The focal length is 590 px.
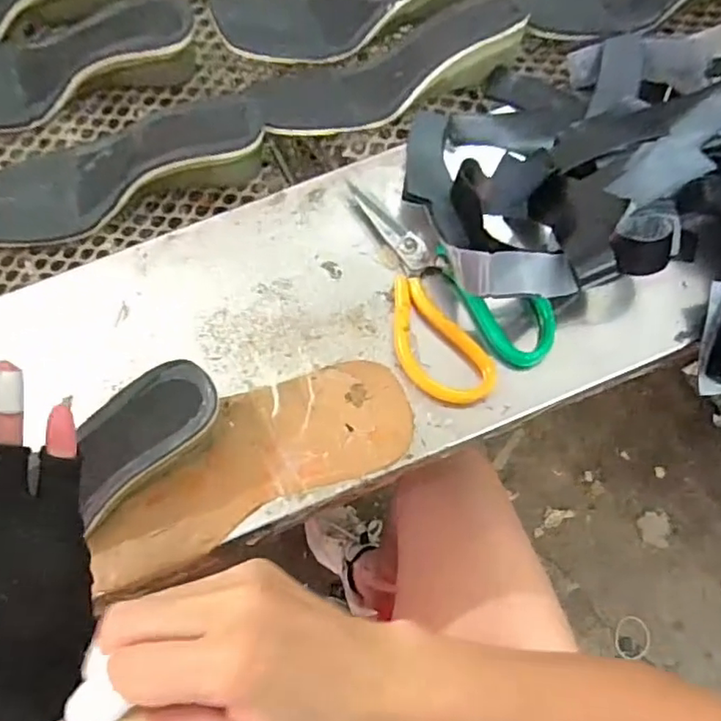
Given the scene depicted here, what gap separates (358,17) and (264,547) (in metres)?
0.84

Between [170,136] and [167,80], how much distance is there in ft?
0.30

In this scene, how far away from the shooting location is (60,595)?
242 millimetres

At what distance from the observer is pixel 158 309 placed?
440 mm

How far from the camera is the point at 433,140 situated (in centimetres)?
48.4

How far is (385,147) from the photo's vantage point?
0.51 metres

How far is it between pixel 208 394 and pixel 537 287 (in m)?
0.23

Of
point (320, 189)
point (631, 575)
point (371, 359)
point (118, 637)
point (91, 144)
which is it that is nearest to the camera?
point (118, 637)

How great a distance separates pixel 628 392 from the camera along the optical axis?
1.17 m

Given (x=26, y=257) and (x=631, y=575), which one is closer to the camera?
(x=26, y=257)

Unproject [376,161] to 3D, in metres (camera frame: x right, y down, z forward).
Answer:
(0.012, -0.147, 0.489)

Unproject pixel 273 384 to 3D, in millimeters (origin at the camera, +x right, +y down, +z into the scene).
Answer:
(-61, 20, 411)

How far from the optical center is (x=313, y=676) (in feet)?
0.65

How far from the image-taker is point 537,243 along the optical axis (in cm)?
46.5

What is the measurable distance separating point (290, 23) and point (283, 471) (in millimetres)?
393

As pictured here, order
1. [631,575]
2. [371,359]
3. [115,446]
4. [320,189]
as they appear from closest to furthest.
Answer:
[115,446] → [371,359] → [320,189] → [631,575]

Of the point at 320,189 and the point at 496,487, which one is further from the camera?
the point at 496,487

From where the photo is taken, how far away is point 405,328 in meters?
0.42

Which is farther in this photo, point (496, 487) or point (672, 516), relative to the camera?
point (672, 516)

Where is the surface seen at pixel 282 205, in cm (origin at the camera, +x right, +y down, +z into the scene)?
(-6.0, -11.2, 47.2)

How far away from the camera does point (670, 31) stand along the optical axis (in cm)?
58.2

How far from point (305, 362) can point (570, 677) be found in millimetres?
257

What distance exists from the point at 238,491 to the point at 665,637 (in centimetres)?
93.8
